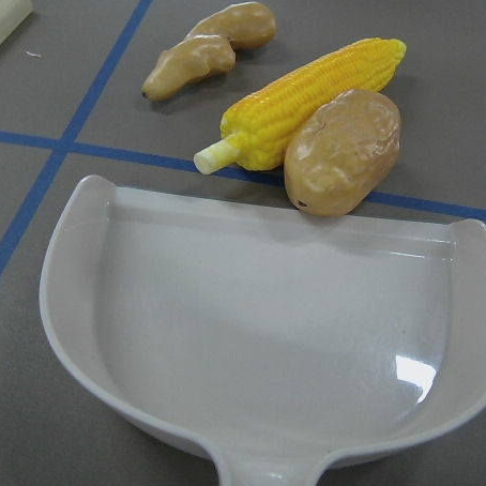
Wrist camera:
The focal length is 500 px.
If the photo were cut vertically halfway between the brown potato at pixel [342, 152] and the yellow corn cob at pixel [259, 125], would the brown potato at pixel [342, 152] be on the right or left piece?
Right.

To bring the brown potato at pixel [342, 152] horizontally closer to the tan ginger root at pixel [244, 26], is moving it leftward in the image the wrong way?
No.

